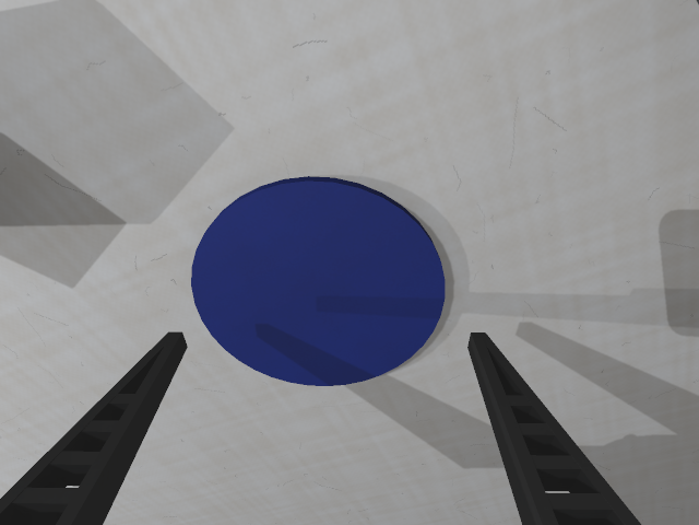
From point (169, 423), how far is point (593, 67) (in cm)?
21.2

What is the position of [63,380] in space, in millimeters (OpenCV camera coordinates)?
(-123, 51, 166)

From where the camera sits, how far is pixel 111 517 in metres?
0.230

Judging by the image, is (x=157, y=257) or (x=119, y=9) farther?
(x=157, y=257)

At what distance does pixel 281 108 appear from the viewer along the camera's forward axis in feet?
0.351

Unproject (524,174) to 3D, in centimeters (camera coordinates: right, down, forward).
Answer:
(5.3, -2.7, 11.6)

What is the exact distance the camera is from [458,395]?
0.556 feet

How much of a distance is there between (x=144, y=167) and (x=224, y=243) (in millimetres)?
32

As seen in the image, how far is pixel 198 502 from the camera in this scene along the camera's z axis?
0.722 feet

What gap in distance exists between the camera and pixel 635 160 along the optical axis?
0.373ft

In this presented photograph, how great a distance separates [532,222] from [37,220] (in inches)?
6.34

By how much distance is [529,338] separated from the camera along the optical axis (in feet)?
0.497

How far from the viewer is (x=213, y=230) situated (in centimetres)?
12.3

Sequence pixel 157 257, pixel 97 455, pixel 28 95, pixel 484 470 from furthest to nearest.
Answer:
1. pixel 484 470
2. pixel 157 257
3. pixel 28 95
4. pixel 97 455

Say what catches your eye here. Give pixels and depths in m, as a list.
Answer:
- coaster (318, 281): 0.133 m

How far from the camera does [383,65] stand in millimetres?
101

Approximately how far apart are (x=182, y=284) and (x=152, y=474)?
0.131 meters

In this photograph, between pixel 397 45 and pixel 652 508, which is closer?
pixel 397 45
